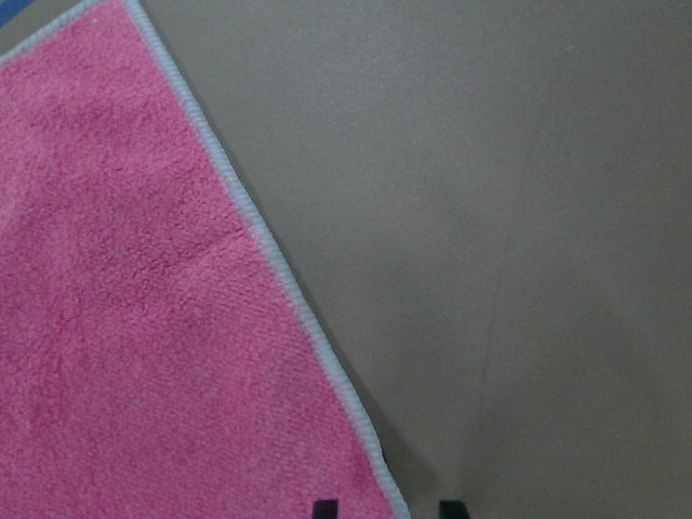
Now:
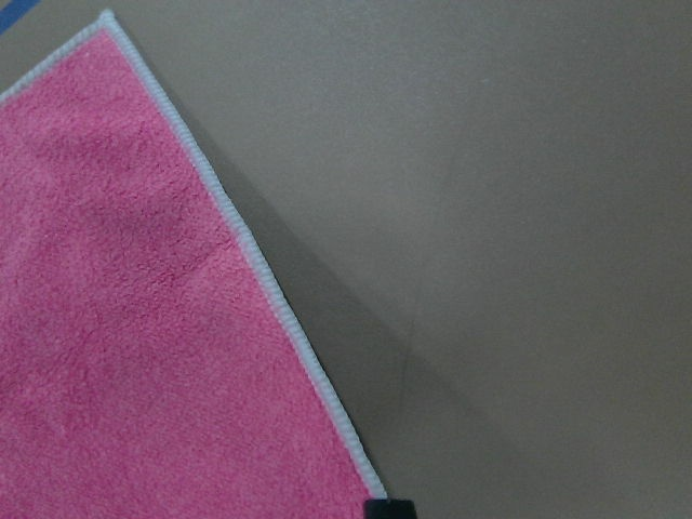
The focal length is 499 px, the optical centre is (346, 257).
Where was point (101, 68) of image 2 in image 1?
[108, 36]
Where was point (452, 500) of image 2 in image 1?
out of view
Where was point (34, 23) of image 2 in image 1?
out of view
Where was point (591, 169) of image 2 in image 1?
out of view
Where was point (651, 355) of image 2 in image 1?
out of view
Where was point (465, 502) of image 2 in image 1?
out of view
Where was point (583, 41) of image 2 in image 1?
out of view
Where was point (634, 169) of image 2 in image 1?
out of view
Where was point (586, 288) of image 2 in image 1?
out of view
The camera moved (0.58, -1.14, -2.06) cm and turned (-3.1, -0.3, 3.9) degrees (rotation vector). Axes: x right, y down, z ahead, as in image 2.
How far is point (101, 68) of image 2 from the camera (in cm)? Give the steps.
Same point in image 1: (108, 36)
Lens distortion: small
Without the rotation = (108, 36) rotated by (3.1, 0.3, -3.9) degrees = (90, 21)
Disparity in y = 21 - 68 = -47 px
Pixels from centre = 21 - 257 = -236 px
Depth = (focal length · move down - pixels from centre · move ahead) / disparity = (499 · (-1.14) - (-236) · (-2.06)) / (-47) = (-568.86 - 486.16) / (-47) = -1055.02 / (-47) = 22.4 cm
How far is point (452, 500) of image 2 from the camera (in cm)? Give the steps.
Same point in image 1: out of view, so can't triangulate
Depth ≈ 18.6 cm
